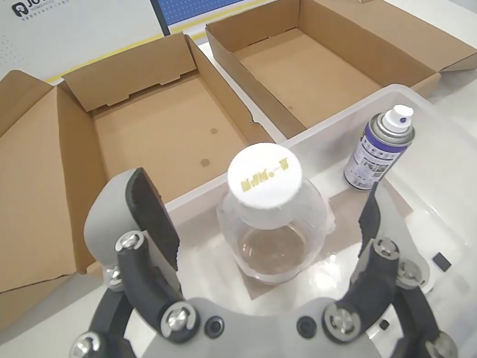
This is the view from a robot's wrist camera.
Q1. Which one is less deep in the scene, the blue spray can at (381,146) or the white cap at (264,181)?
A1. the white cap

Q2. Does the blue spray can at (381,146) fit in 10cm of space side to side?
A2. yes

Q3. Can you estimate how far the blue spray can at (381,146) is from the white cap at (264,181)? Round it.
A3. 0.17m

